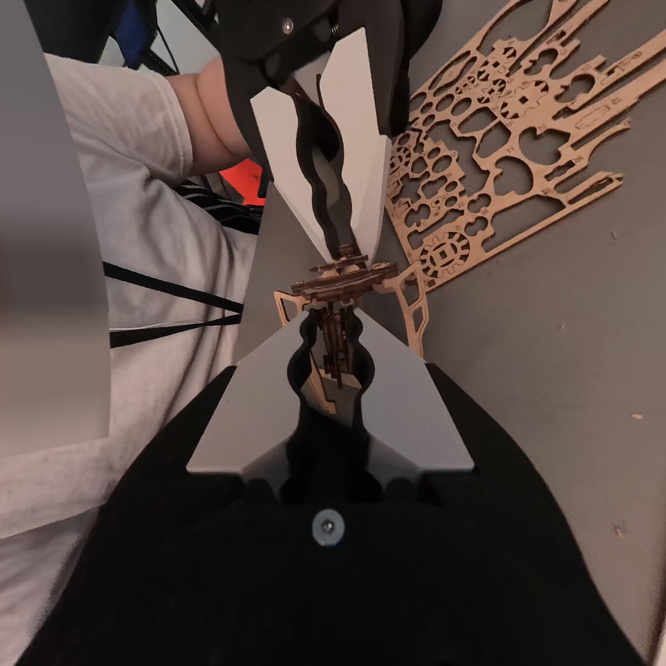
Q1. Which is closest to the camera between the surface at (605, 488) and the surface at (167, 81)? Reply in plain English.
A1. The surface at (605, 488) and the surface at (167, 81) differ in depth, and the closer of them is the surface at (605, 488).

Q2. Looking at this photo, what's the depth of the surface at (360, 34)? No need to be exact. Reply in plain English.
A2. The surface at (360, 34) lies at roughly 12 centimetres from the camera.

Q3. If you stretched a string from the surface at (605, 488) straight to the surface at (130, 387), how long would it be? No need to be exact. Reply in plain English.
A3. The Euclidean distance from the surface at (605, 488) to the surface at (130, 387) measures 35 centimetres.

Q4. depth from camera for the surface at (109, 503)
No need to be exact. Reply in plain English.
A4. The camera depth at the surface at (109, 503) is 6 centimetres.

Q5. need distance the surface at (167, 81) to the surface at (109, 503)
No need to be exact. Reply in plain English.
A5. The real-world distance between the surface at (167, 81) and the surface at (109, 503) is approximately 45 centimetres.

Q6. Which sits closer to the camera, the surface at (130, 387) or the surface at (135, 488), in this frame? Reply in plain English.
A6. In the depth comparison of the surface at (130, 387) and the surface at (135, 488), the closer one is the surface at (135, 488).

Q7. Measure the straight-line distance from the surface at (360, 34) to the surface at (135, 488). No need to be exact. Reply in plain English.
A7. The distance from the surface at (360, 34) to the surface at (135, 488) is 18 centimetres.

